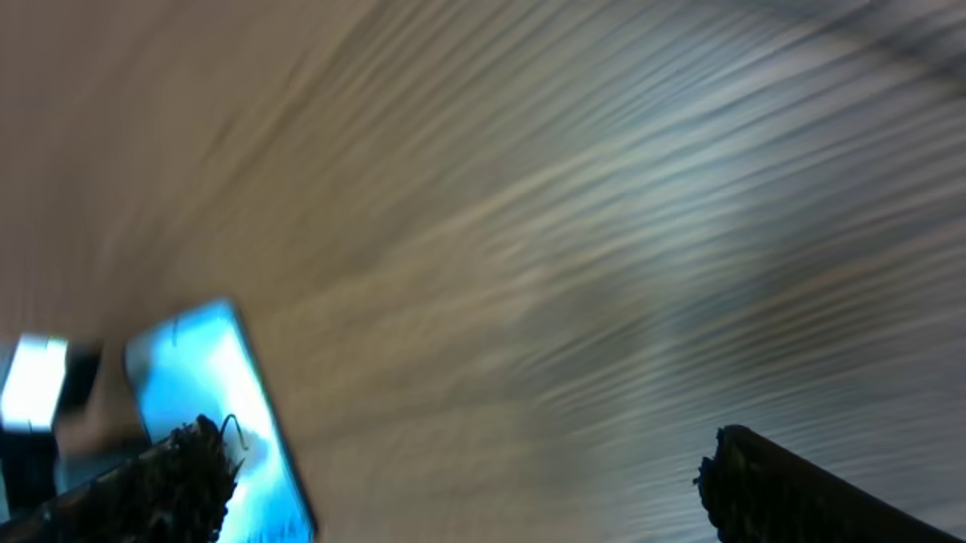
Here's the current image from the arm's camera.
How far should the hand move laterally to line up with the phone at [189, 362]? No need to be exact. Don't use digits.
one hundred ninety-seven millimetres left
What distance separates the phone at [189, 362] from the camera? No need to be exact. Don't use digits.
three hundred twenty-eight millimetres
